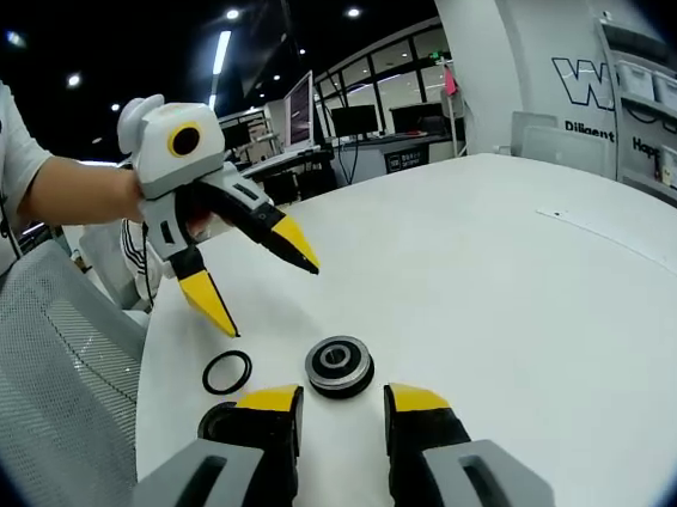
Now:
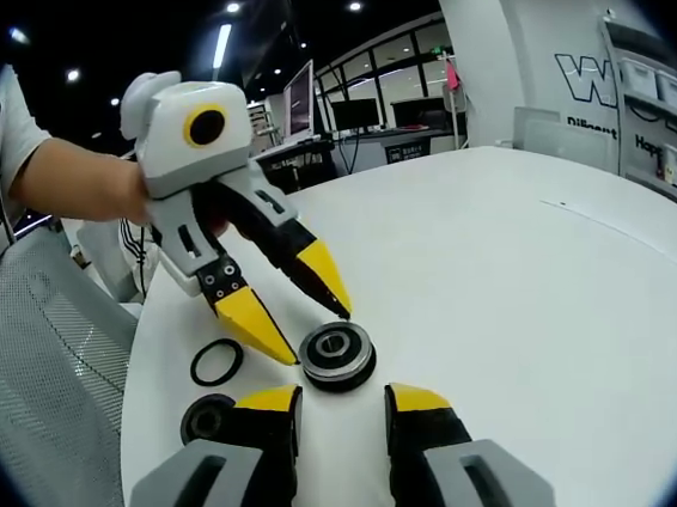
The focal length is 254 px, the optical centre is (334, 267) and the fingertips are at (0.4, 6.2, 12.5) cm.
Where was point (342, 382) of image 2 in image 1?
[343, 390]
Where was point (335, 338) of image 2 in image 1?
[337, 351]
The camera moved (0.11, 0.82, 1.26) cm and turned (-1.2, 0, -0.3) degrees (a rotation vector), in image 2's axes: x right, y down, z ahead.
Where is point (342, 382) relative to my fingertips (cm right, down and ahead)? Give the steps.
Same point in image 1: (343, 390)
Lens distortion: small
Without the rotation = (343, 390) rotated by (1.2, 0, 0.3) degrees = (342, 384)
Parallax in y = 384 - 382 = 2 px, too small to triangulate
Depth ≈ 12.6 cm
Right of the camera ≈ 0.5 cm
Down from the camera ≈ 6.1 cm
From the fingertips = (right, down, depth) - fingertips = (0.5, 6.1, 12.6) - (0.4, 6.2, 12.5) = (0.1, -0.1, 0.1) cm
Is that point where the fingertips would close? yes
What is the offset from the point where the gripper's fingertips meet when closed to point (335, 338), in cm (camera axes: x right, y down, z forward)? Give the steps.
Same point in image 1: (337, 351)
Lens distortion: small
Without the rotation = (337, 351) rotated by (1.2, 0, 0.3) degrees = (337, 345)
Parallax in y = 345 - 338 = 7 px, too small to triangulate
Depth ≈ 14.2 cm
Right of the camera = (x - centre x) × depth / focal length = (335 - 334) × 14.2 / 254 = 0.1 cm
Down from the camera = (y - centre y) × depth / focal length = (338 - 267) × 14.2 / 254 = 4.0 cm
From the fingertips = (right, down, depth) - fingertips = (0.1, 4.0, 14.2) - (0.4, 6.2, 12.5) = (-0.3, -2.2, 1.7) cm
Is that point where the fingertips would close? no
